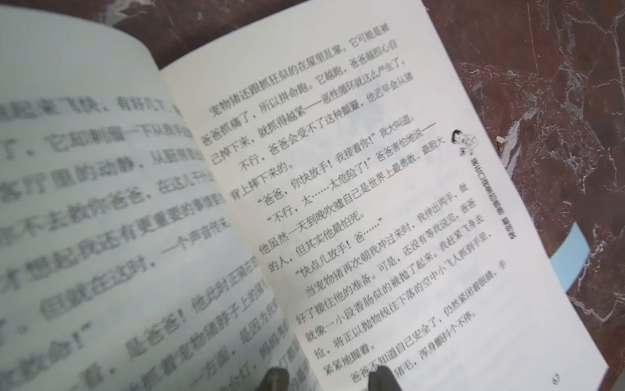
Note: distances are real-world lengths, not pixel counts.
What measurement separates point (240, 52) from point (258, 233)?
0.272ft

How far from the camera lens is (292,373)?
0.128 meters

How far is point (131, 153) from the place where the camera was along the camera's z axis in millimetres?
101

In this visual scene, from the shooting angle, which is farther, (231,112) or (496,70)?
(496,70)

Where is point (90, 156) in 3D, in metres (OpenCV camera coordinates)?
(-0.060, -0.010, 0.090)

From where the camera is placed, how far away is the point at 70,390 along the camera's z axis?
0.259 feet

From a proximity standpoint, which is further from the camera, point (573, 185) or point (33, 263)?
point (573, 185)

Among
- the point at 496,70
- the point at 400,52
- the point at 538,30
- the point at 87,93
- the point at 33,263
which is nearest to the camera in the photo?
the point at 33,263

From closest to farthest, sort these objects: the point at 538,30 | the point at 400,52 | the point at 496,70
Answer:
the point at 400,52 < the point at 496,70 < the point at 538,30

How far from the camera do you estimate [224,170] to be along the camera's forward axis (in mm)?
141

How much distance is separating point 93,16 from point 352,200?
134 millimetres

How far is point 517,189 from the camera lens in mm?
223

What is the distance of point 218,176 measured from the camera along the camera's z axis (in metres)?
0.140

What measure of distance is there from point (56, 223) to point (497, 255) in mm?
197

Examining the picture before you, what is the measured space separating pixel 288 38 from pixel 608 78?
12.97 inches

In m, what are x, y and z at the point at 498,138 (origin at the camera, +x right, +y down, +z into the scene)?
(0.132, -0.038, 0.224)

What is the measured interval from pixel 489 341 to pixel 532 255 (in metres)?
0.067

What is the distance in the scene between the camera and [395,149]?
162 millimetres

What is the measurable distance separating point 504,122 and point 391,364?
0.182 meters

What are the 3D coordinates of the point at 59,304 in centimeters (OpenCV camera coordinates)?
(-6.0, 2.4, 8.0)

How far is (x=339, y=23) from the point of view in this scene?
6.99 inches

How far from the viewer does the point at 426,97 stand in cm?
18.2

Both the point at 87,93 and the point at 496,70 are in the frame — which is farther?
the point at 496,70
